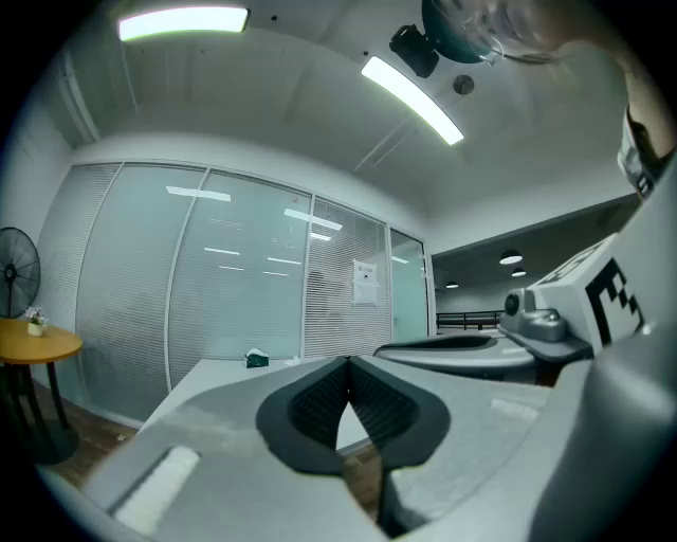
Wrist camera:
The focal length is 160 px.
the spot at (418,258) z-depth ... 2.3 m
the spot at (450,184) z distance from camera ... 2.1 m
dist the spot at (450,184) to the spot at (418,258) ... 1.4 m
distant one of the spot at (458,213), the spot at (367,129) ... the spot at (458,213)
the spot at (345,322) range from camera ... 1.5 m
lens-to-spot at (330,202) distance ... 1.7 m
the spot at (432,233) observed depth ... 2.4 m
